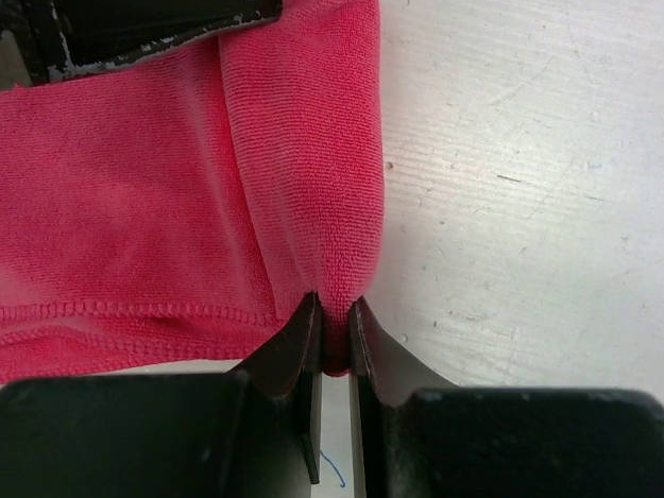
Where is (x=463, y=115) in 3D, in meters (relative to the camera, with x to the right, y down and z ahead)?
(0.053, -0.054, 0.168)

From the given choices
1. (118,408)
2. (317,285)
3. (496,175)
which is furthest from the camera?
(496,175)

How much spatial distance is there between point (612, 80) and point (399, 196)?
9.4cm

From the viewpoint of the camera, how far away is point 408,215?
17.3cm

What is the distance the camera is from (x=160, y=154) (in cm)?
17.3

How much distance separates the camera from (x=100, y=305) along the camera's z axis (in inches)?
6.98

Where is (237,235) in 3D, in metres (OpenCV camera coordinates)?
(-0.038, -0.006, 0.169)

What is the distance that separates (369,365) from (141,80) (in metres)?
0.148

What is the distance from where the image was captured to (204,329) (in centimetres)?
17.7

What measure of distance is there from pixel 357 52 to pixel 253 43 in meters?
0.037

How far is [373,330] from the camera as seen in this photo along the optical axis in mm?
110

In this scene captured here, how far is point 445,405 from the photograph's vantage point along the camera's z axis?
0.034 m

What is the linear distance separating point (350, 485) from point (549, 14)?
21.3cm

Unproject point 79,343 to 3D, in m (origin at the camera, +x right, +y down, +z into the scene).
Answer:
(-0.111, 0.041, 0.182)

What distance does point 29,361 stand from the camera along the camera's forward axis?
18.7 cm

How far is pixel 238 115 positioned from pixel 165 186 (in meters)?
0.049

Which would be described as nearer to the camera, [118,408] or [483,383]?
[118,408]

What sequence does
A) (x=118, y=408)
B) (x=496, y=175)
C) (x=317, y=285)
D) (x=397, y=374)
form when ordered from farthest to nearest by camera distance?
(x=496, y=175) → (x=317, y=285) → (x=397, y=374) → (x=118, y=408)

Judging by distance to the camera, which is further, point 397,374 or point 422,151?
point 422,151

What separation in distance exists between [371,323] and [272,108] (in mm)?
82

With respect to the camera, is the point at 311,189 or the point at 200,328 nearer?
the point at 311,189

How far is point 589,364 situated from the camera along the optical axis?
0.554ft

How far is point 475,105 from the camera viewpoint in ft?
0.547
